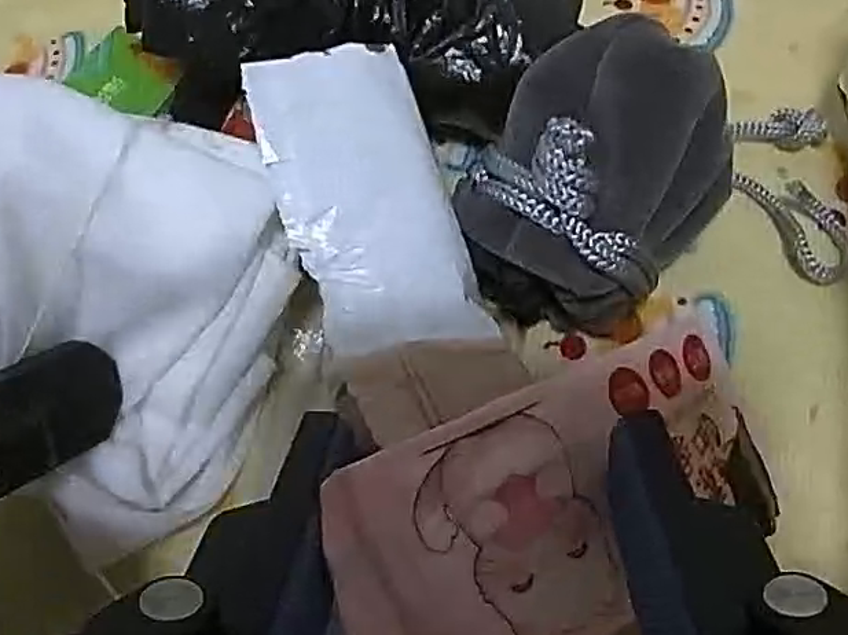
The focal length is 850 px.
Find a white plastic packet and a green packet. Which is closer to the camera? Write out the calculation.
White plastic packet: pixel (363, 191), depth ≈ 14.1 cm
Green packet: pixel (129, 74), depth ≈ 17.9 cm
Comparison: 14.1 < 17.9
Answer: white plastic packet
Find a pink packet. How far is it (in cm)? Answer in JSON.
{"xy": [487, 555], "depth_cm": 10.7}
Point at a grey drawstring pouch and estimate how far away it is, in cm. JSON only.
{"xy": [604, 150], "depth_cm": 14.5}
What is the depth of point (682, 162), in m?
0.16
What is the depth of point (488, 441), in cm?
11.4
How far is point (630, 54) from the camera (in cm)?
14.8
